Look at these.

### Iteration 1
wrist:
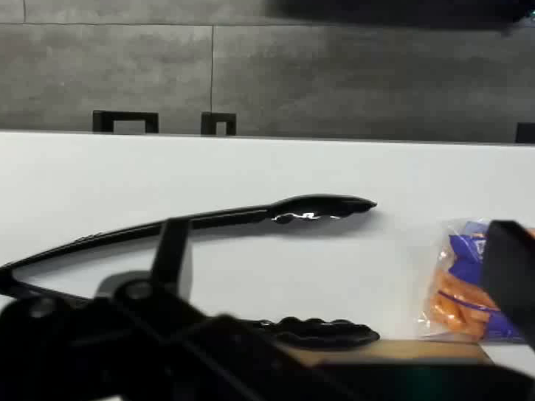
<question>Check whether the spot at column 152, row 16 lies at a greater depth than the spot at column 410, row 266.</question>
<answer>Yes</answer>

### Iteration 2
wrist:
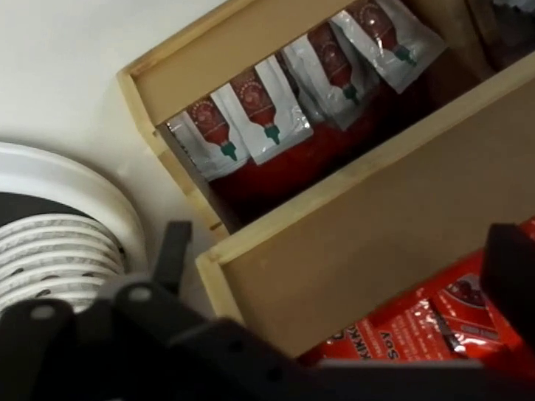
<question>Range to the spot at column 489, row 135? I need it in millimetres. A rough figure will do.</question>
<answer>It's roughly 193 mm from the lens.</answer>
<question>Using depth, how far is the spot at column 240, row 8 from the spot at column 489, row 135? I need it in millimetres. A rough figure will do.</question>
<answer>Close to 144 mm.</answer>
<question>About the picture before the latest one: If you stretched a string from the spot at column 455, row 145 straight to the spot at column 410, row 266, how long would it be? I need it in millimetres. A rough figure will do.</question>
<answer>Estimated: 96 mm.</answer>
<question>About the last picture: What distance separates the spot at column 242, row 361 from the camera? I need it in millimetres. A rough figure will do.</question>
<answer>It's about 89 mm away.</answer>
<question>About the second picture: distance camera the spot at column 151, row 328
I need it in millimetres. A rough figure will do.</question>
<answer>103 mm or so.</answer>
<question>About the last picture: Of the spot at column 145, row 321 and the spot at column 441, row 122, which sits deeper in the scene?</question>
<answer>The spot at column 441, row 122 is further.</answer>
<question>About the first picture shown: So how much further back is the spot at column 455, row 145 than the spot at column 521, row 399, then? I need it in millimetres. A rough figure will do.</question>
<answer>315 mm.</answer>
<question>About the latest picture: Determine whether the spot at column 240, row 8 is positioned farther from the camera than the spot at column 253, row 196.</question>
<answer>No</answer>
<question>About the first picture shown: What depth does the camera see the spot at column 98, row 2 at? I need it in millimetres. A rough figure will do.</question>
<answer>1310 mm.</answer>
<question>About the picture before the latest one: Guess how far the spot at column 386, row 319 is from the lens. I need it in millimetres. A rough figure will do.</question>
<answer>It's 428 mm away.</answer>
